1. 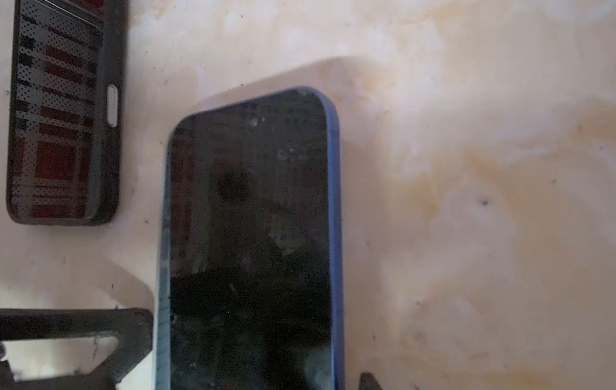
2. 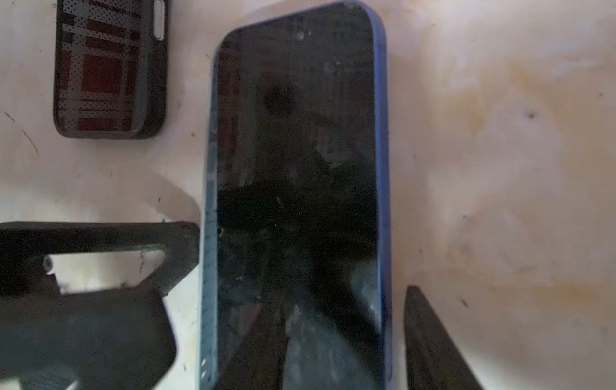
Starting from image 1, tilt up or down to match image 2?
down
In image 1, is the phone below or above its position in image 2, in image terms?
below
